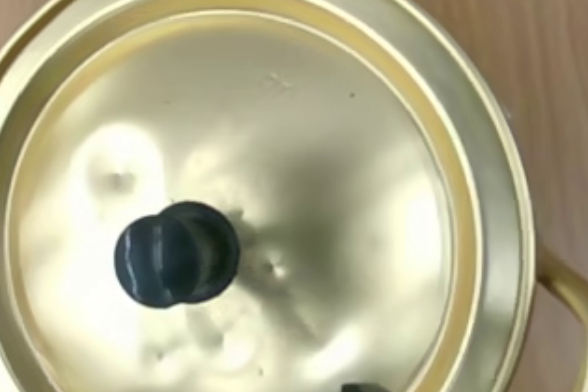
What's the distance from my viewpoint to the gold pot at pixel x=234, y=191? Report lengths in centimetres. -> 19.7cm.
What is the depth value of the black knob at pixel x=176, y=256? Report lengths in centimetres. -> 16.8cm.
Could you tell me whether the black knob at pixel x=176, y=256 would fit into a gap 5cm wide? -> Yes.
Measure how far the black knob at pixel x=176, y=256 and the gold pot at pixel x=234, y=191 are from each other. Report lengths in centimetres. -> 3.6cm.
